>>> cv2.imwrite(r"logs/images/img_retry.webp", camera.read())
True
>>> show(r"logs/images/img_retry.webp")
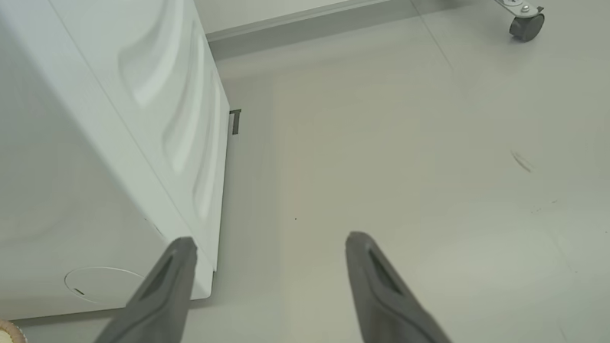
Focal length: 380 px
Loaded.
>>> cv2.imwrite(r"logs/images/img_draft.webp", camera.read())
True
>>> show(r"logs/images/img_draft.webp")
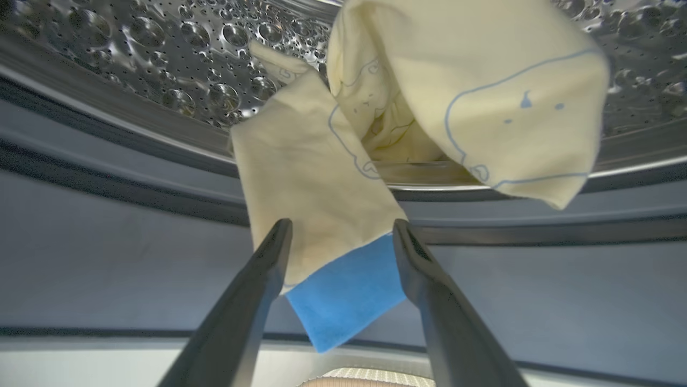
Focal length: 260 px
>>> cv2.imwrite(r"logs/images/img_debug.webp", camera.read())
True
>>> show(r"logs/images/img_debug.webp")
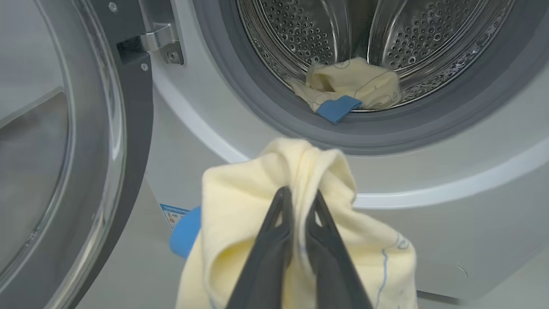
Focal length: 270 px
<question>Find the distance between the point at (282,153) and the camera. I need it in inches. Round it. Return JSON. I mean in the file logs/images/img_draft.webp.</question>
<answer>{"answer_in": 5}</answer>
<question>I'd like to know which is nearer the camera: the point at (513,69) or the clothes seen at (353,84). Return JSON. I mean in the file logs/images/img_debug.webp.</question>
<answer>{"answer": "point at (513,69)"}</answer>
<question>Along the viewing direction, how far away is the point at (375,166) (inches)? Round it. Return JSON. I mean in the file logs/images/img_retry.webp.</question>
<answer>{"answer_in": 23}</answer>
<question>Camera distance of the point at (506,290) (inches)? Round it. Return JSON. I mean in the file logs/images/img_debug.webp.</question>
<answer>{"answer_in": 19}</answer>
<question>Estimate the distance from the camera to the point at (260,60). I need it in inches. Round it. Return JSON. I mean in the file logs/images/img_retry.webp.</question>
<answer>{"answer_in": 34}</answer>
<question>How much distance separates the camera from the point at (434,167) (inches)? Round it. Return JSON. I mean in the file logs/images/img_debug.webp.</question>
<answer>{"answer_in": 12}</answer>
